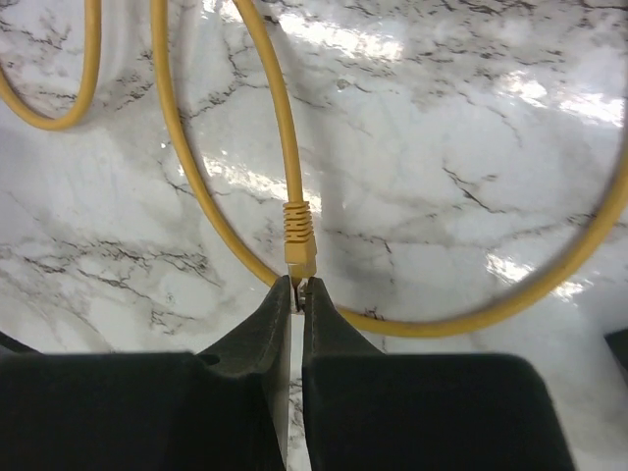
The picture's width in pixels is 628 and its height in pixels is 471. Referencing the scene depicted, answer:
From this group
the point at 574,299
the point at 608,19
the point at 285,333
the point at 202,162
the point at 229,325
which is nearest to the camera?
the point at 285,333

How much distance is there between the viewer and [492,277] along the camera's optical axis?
0.506ft

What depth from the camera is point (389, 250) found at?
0.163 metres

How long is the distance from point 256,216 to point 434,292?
8.5 cm

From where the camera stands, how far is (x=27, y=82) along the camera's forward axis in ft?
0.618

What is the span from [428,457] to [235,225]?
0.160 m

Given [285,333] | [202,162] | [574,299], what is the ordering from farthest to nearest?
[202,162] → [574,299] → [285,333]

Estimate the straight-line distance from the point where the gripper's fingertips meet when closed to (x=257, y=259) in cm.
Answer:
4.0

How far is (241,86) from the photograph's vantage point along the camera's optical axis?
15.9cm

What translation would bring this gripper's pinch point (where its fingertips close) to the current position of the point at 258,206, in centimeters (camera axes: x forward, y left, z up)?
(2.5, 2.0, 3.4)

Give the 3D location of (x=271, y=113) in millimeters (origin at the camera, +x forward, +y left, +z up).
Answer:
(159, 19, 51)

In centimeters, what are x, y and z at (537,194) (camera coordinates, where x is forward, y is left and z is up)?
(14.1, -8.1, 1.6)

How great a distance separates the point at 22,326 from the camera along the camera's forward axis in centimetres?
24.7

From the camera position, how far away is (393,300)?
0.169m

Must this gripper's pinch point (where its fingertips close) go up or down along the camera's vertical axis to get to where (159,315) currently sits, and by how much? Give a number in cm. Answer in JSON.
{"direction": "down", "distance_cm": 2.3}

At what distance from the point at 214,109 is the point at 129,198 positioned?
0.067m

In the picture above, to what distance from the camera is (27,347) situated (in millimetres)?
253

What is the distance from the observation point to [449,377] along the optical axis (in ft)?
0.106

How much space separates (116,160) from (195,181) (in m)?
0.047

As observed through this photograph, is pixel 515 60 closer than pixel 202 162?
Yes

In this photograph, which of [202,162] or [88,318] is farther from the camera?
[88,318]

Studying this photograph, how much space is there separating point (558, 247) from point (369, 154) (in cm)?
8.0

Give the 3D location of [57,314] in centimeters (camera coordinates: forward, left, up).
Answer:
(23.4, 15.9, -4.7)

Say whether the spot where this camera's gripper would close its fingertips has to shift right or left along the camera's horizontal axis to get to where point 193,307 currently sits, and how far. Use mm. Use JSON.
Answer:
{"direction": "left", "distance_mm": 58}

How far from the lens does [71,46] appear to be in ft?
0.576

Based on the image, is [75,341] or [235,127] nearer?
[235,127]
